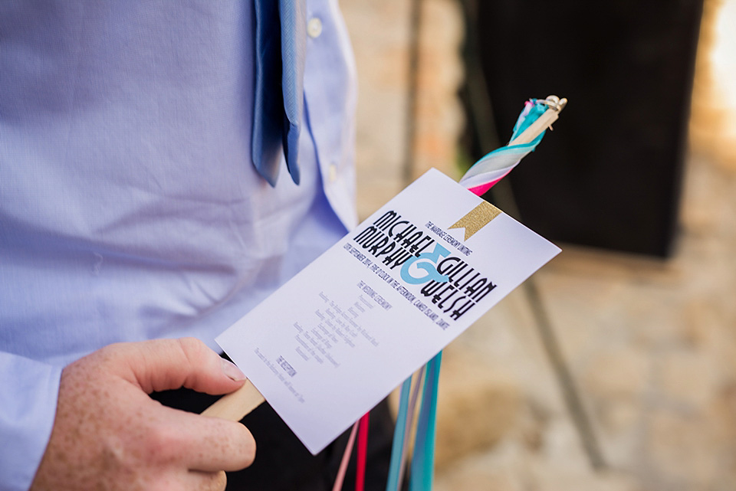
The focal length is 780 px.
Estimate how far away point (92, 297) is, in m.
0.405
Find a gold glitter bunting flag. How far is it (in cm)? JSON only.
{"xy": [477, 218], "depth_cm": 38.6}
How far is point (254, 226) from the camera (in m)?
0.445
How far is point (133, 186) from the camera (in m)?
0.405
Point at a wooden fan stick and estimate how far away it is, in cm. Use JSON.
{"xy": [236, 404], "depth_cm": 38.2}
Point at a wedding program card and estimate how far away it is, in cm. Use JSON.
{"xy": [382, 305], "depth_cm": 38.0}
